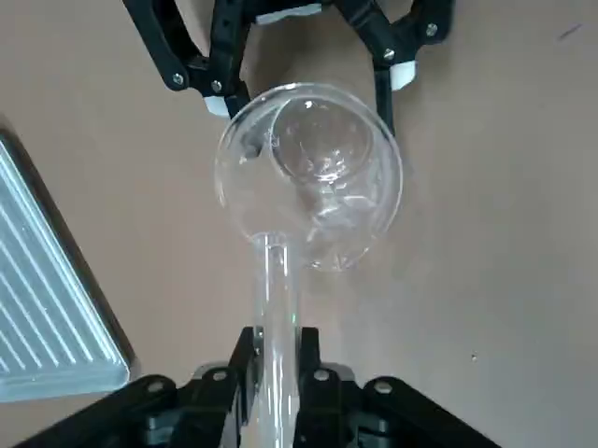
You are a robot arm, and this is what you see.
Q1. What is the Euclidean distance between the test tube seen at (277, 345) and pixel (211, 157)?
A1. 148 mm

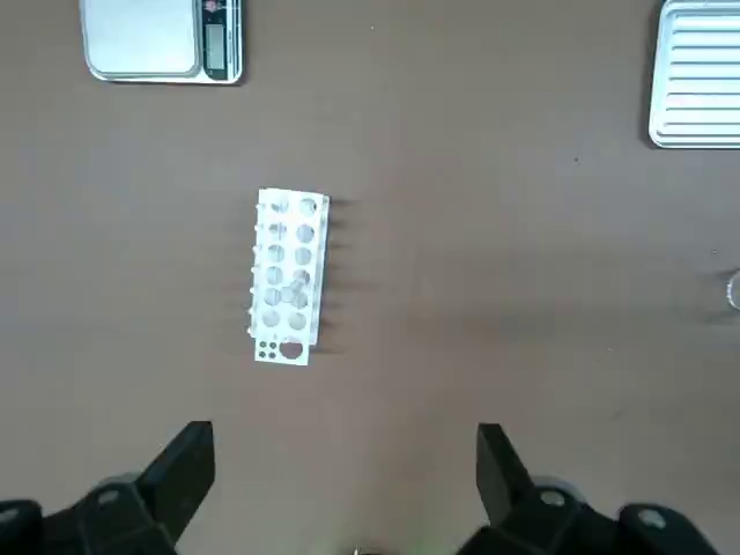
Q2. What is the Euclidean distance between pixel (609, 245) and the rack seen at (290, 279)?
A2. 463 mm

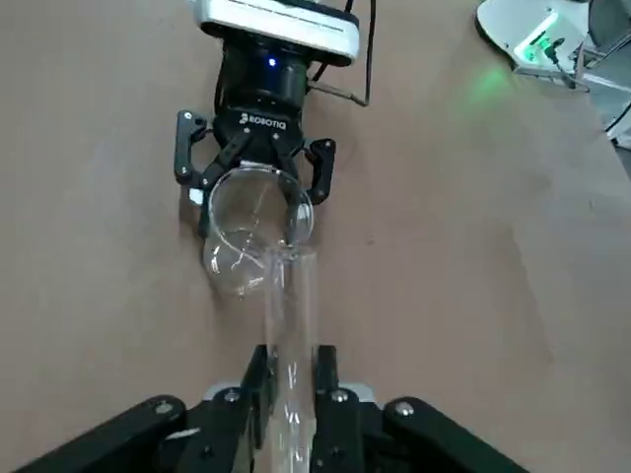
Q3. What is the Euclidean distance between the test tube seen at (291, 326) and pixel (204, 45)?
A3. 427 mm

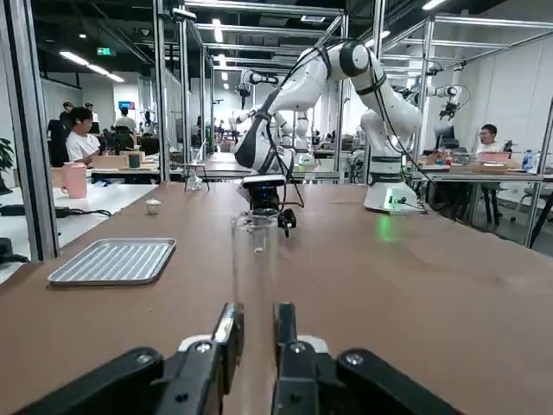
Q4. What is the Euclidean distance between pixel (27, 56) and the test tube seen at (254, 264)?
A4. 731 mm

